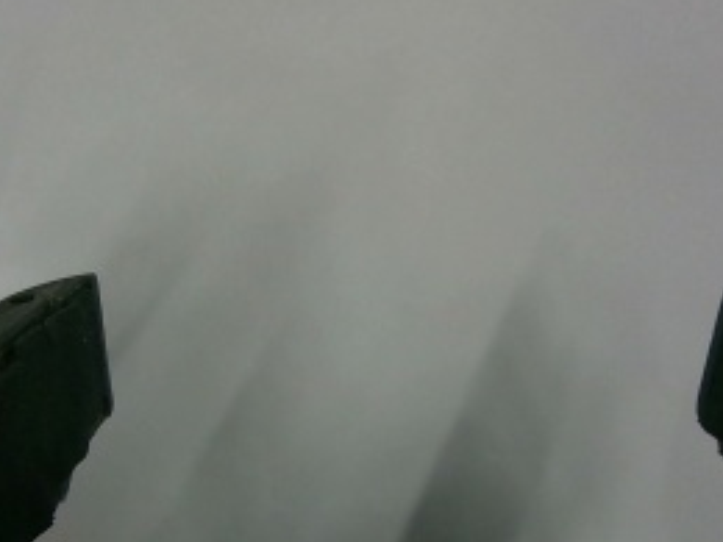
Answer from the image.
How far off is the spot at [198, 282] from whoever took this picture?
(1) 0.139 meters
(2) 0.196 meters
(1) 0.139 meters
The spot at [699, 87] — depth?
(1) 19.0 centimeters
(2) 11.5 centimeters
(1) 19.0 centimeters
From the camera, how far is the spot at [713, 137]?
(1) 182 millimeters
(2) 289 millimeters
(1) 182 millimeters
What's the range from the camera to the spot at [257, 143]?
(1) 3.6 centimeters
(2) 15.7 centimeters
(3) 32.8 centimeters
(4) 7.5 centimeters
(2) 15.7 centimeters
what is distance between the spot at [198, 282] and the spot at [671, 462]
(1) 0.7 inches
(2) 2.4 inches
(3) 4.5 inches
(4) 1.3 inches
(3) 4.5 inches
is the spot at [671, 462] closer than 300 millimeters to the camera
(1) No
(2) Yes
(2) Yes
